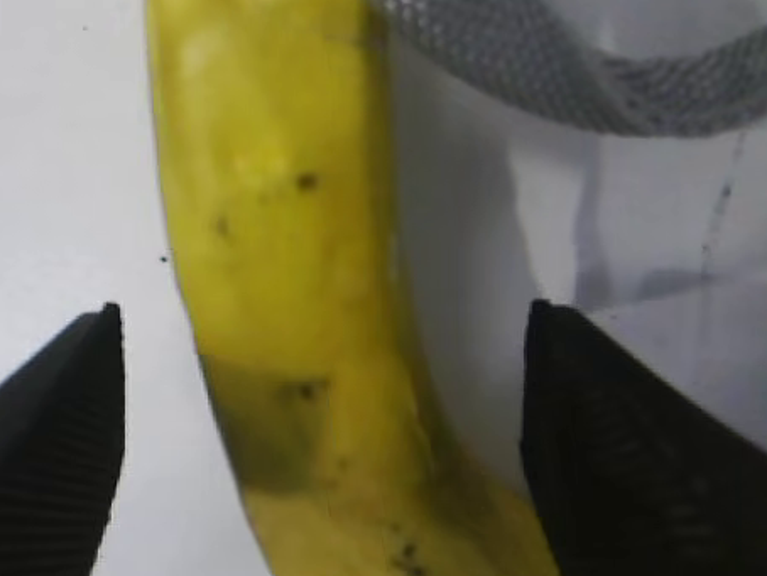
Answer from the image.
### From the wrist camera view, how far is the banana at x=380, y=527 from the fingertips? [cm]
approx. 2.4 cm

